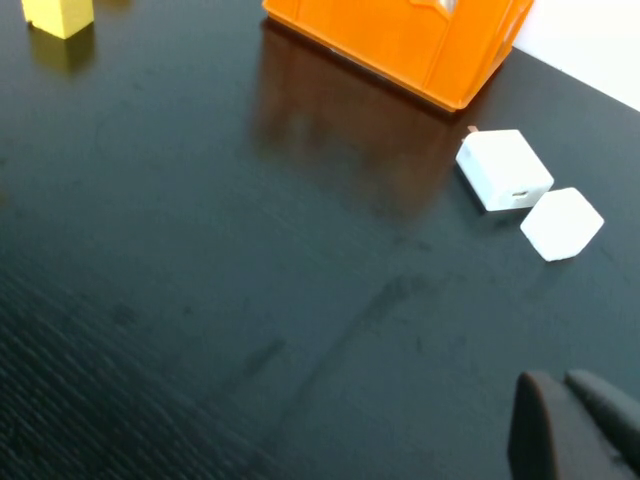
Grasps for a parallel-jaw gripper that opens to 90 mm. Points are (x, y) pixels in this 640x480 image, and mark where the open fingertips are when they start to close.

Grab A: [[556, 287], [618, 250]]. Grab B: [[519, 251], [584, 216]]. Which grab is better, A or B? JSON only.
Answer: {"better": "B", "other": "slips"}

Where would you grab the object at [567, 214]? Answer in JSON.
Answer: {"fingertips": [[520, 206], [588, 263]]}

